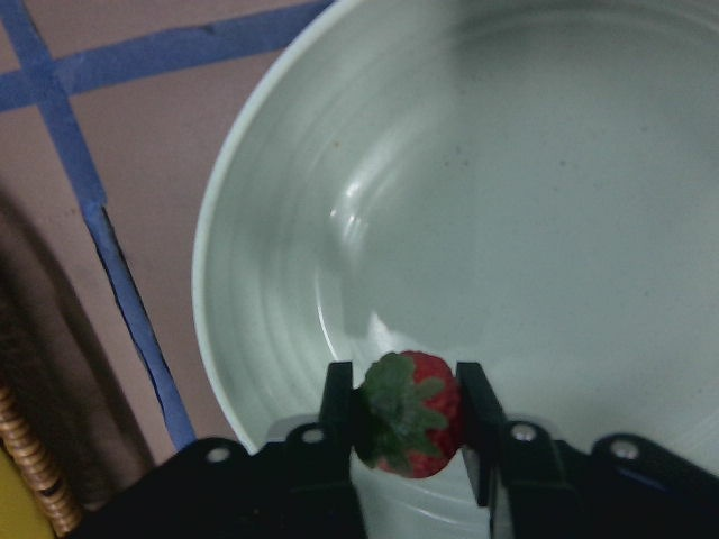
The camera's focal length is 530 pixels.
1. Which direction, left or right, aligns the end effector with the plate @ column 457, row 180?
Confirmed: right.
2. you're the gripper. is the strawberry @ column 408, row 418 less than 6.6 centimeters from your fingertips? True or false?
true
